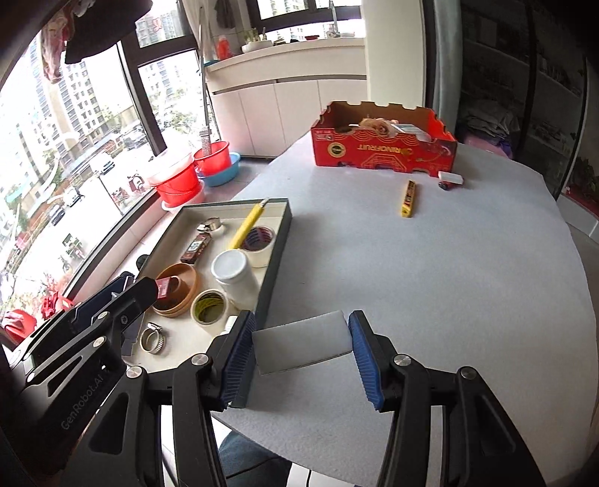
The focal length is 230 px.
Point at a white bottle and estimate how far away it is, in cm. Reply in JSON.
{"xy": [231, 271], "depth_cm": 21.5}
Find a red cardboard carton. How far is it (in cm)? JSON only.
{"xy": [340, 144], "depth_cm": 41.0}
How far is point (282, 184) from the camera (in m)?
0.433
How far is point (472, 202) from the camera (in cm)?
33.9
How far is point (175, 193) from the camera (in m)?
1.233
